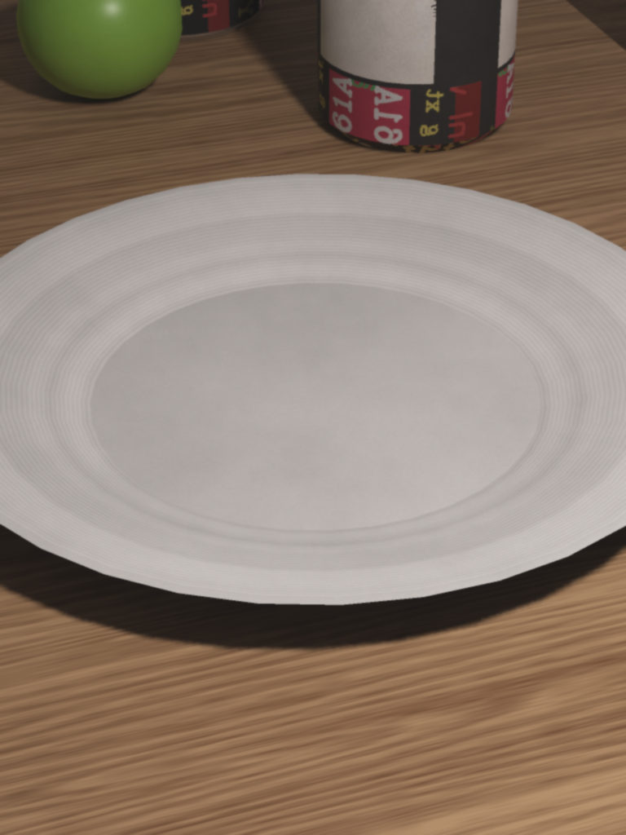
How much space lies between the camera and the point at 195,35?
0.809 m

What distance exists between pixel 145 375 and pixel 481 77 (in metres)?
0.198

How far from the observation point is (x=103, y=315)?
614 mm

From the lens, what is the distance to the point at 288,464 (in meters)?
0.553

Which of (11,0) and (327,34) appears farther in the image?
(11,0)

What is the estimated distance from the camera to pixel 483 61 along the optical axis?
2.325 ft

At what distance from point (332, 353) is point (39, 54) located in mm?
215

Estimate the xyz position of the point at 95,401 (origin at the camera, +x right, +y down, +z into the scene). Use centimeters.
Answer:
(-6.5, -0.5, 58.0)

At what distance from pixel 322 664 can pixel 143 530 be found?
63 mm

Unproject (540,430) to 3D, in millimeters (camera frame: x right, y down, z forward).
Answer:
(66, 4, 566)

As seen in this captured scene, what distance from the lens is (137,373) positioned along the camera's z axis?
0.593 meters

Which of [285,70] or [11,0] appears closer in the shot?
[285,70]

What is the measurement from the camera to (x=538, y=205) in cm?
69.2

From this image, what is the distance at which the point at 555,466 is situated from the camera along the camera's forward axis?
54.3 centimetres

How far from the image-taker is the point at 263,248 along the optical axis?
64.7 cm

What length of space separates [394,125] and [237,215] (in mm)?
90

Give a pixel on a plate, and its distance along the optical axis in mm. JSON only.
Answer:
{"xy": [313, 389], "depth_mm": 585}
